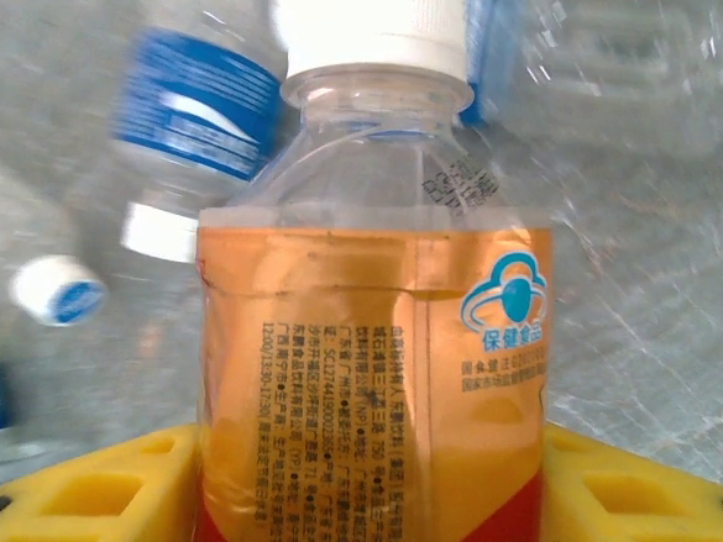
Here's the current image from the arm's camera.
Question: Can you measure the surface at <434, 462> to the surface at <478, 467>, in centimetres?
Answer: Around 0.6 centimetres

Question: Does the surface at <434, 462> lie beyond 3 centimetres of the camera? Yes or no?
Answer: Yes

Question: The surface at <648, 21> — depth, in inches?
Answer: Around 5.0 inches

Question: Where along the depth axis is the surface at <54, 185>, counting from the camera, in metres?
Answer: Around 0.290 metres

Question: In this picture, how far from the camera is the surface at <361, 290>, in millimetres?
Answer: Around 59 millimetres

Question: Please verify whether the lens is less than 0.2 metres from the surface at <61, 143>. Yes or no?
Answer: No

